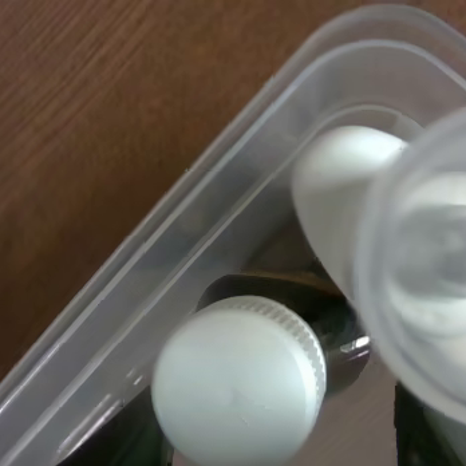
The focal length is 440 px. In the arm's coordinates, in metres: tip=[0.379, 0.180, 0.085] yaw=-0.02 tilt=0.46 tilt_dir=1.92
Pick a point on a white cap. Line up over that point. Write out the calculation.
White cap: pixel (239, 383)
Spot straight below the gripper: (268, 399)
Error right in the picture ≈ 0.001 m
Error up in the picture ≈ 0.013 m
Picture right, in the arm's axes = (cos(yaw), sin(yaw)) = (cos(-0.02), sin(-0.02)) = (1.000, -0.020)
Picture up, in the arm's axes = (-sin(yaw), cos(yaw)) = (0.020, 1.000)
Move = error right × picture right + error up × picture up = 0.001 × (1.000, -0.020) + 0.013 × (0.020, 1.000) = (0.001, 0.013) m
Goal = tip + move = (0.379, 0.180) + (0.001, 0.013) = (0.380, 0.193) m
Distance to move = √(0.001² + 0.013²) = 0.013 m
Already lined up (within 0.02 m)? 0.013 < 0.02, so yes
